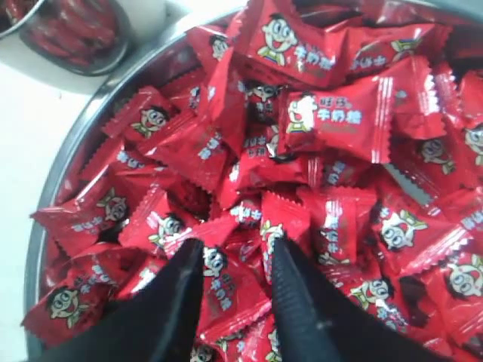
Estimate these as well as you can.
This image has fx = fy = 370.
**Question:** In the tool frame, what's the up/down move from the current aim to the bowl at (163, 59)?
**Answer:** 0.059 m up

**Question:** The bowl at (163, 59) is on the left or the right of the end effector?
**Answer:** Left

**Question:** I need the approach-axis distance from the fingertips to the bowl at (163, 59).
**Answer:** 0.063 m

